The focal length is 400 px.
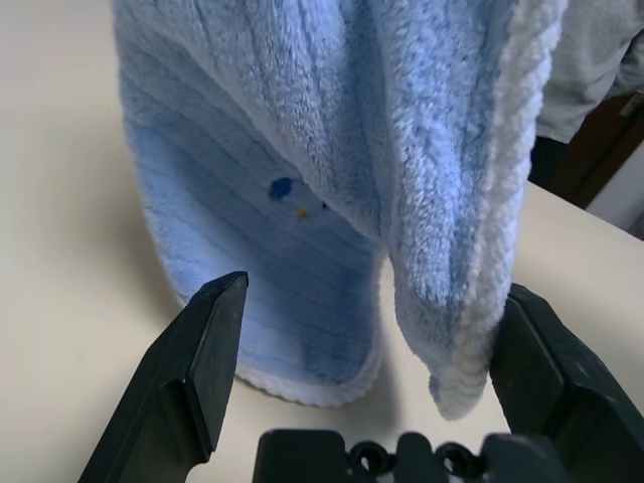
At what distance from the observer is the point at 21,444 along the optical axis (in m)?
0.126

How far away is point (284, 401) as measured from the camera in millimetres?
169

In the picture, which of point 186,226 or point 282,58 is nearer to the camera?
point 282,58

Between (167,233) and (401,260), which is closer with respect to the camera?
(401,260)

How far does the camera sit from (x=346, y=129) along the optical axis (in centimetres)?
12.4

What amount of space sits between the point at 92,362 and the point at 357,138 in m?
0.133

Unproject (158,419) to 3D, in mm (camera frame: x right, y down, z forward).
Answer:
(-30, 32, 72)

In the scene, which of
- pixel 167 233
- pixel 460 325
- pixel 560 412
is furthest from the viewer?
pixel 167 233

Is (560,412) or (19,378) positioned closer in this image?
(560,412)

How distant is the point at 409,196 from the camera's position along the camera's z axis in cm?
10.3

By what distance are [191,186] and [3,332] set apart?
9.2 centimetres

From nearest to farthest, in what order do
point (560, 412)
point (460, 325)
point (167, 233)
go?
point (560, 412) < point (460, 325) < point (167, 233)

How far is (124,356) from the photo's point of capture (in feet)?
0.532

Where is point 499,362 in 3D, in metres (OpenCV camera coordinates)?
(0.046, 0.030, 0.102)

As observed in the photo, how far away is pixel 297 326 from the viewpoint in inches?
7.78

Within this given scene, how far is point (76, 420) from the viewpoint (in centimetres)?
13.7

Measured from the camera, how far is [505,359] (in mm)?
99

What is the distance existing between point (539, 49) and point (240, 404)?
0.506 feet

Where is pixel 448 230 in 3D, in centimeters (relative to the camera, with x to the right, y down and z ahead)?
(3.3, -0.4, 10.2)

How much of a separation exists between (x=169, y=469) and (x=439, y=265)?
77mm

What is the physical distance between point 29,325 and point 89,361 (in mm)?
30

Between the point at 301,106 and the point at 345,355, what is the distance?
124mm

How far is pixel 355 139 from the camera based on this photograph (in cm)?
12.4
